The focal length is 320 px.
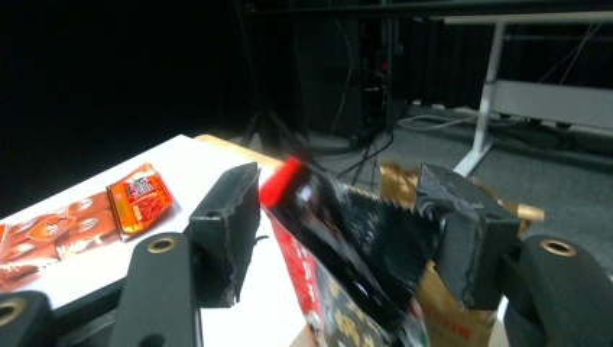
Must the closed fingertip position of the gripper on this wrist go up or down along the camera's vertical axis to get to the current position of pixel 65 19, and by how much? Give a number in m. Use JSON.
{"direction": "up", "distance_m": 0.500}

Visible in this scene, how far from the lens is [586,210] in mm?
1213

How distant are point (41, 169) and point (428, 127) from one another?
1.86 m

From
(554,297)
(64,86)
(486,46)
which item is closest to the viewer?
(554,297)

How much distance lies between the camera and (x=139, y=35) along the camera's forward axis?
3.901ft

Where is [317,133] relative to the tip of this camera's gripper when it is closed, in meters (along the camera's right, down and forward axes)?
(0.057, -0.230, 1.682)

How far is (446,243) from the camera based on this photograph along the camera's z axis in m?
0.08

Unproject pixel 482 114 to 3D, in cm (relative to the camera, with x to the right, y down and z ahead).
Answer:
(83.1, -27.3, 147.3)

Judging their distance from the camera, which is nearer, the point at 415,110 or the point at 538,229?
the point at 538,229

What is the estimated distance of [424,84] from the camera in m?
2.08

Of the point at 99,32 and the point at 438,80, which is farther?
the point at 438,80

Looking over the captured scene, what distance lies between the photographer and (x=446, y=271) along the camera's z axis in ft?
0.27

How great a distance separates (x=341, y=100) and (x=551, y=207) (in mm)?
1030

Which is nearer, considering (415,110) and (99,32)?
(99,32)

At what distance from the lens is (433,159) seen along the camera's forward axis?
1.62 metres

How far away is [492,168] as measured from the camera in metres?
1.50

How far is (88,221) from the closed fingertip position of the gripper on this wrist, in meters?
0.50

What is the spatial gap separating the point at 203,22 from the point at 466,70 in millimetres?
1508

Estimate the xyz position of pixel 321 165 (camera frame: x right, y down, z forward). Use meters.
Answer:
(0.086, -0.040, 1.710)

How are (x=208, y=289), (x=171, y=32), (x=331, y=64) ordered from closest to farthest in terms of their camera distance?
(x=208, y=289) → (x=171, y=32) → (x=331, y=64)

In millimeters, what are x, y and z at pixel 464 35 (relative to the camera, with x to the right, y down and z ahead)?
(914, -791, 1795)

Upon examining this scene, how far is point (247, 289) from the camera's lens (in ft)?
1.17

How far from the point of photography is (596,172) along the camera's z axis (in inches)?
54.52

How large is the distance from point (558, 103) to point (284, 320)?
4.967 ft

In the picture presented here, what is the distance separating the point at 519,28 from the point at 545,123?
1.987 ft

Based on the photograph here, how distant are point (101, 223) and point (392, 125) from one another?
147.8 centimetres

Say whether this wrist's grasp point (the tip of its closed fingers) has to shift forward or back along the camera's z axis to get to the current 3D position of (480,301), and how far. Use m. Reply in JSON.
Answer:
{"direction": "back", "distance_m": 0.038}
